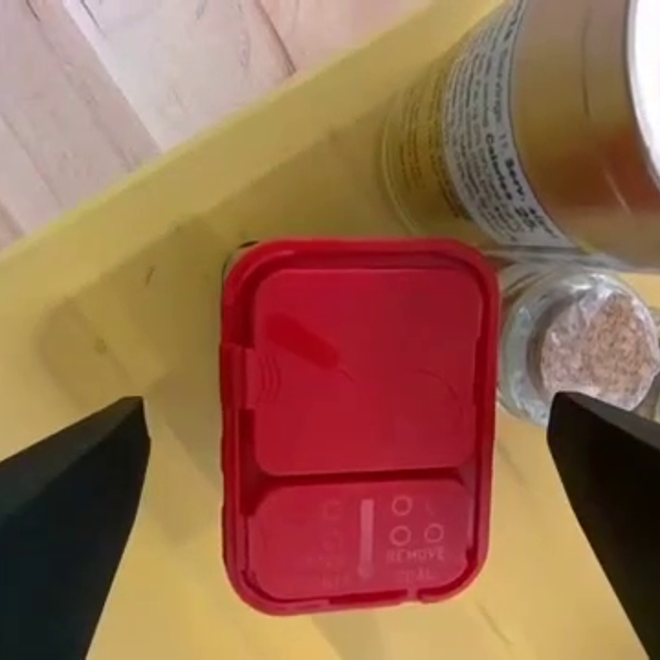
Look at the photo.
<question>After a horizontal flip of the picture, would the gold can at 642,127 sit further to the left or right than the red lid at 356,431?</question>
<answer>left</answer>
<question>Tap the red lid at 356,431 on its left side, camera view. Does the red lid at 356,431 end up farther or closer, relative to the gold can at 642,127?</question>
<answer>closer</answer>
